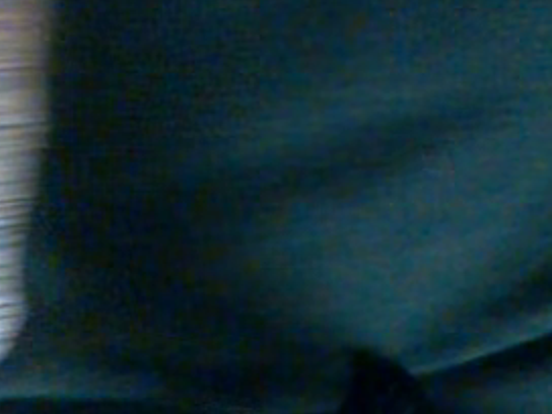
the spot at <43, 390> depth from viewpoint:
9 cm
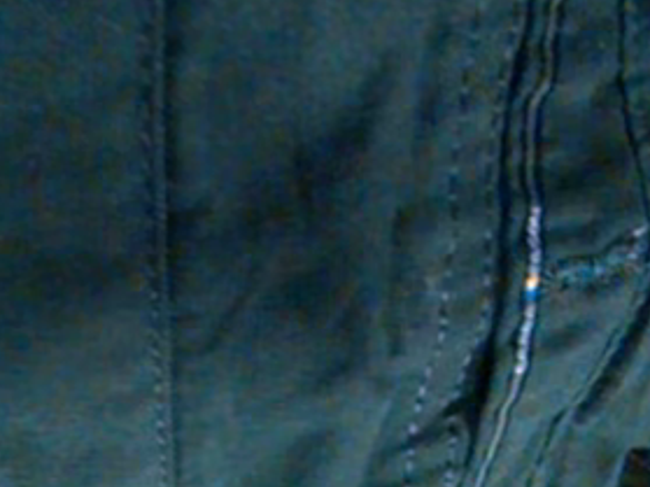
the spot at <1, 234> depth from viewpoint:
8 cm
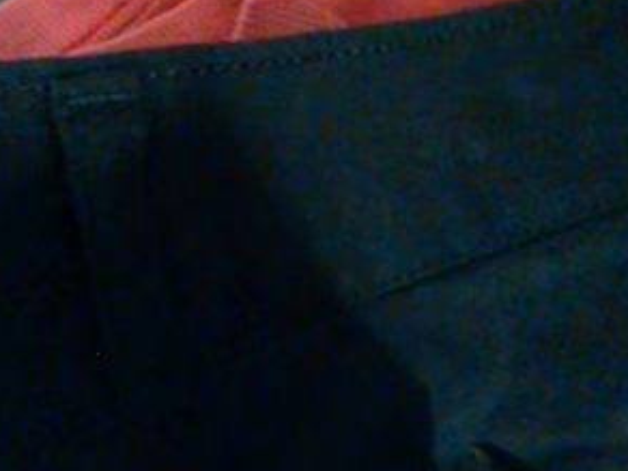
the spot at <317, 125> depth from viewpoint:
11 cm
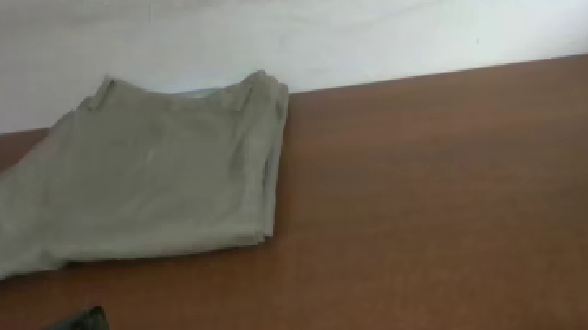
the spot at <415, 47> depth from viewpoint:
59 cm
